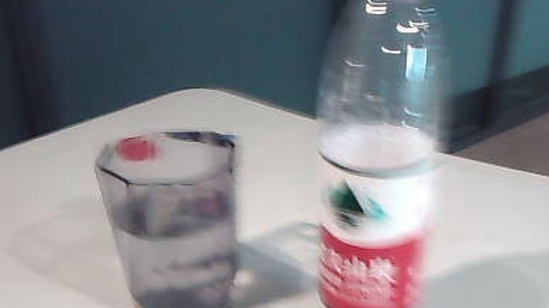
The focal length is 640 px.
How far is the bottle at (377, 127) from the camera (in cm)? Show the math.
Physical size ≈ 6.1 cm
Opposite edges: (320, 127), (444, 127)
Size in the image = 444 - 320 = 124 px
Depth = focal length · physical size / size in the image = 640 · 6.1 / 124 = 31.5 cm
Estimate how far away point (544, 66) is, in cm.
301.9
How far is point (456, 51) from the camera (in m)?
2.491
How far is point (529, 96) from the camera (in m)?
3.031
